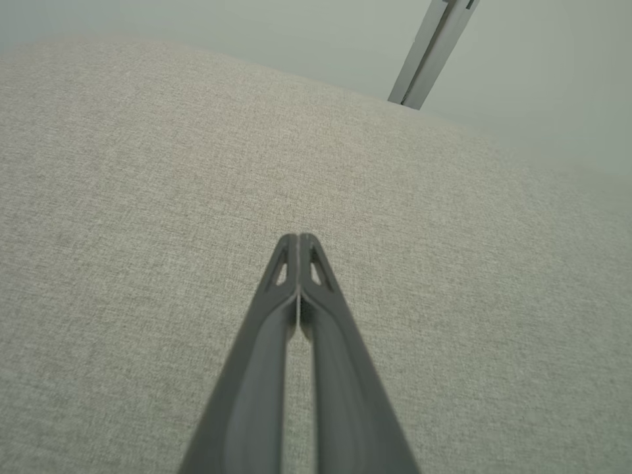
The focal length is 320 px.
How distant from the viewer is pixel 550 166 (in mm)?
394

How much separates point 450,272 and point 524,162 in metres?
0.243

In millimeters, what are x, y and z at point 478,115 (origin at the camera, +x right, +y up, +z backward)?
(360, 271, -727)

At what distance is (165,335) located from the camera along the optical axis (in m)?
0.145

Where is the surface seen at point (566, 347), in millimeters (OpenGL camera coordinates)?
(153, -68, -206)

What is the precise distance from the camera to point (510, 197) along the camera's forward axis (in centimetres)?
30.0

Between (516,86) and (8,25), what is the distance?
42.43 inches

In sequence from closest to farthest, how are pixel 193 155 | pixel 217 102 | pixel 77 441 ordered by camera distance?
pixel 77 441 < pixel 193 155 < pixel 217 102

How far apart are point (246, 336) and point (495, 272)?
0.699 ft

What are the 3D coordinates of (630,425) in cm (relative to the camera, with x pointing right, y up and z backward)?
(17.7, -10.7, -18.6)

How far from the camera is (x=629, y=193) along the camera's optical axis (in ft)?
1.379

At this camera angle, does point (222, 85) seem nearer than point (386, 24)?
Yes

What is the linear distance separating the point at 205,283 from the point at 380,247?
0.370 feet

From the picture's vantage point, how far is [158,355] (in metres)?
0.139

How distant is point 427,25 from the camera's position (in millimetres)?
604

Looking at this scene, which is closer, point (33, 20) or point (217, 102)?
point (217, 102)

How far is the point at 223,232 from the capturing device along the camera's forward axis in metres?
0.186

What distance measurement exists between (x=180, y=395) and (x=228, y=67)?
1.094 feet

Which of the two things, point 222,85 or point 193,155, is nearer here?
point 193,155

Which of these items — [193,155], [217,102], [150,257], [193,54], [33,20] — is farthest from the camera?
[33,20]

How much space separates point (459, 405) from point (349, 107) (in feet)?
0.952

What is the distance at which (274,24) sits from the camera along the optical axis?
0.598 m

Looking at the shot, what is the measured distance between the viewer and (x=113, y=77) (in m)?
0.267
